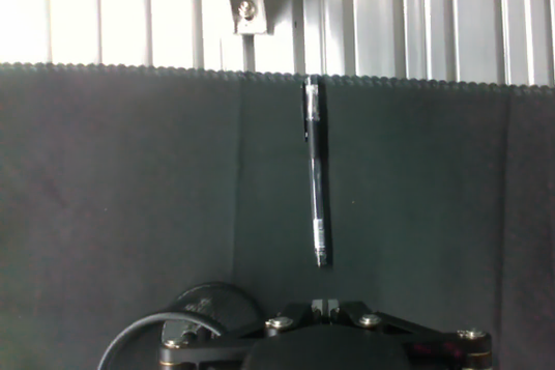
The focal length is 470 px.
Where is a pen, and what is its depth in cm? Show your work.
Pixel: (312, 125)
Edges: (310, 77), (319, 266)
Size in pixels = √((319 − 310)² + (266 − 77)²) = 189 px
Physical size ≈ 14.7 cm
Depth = focal length × physical size ÷ size in pixels = 470 × 14.7 ÷ 189 = 36.6 cm
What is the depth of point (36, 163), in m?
0.36
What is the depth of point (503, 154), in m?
0.37
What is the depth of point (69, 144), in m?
0.36
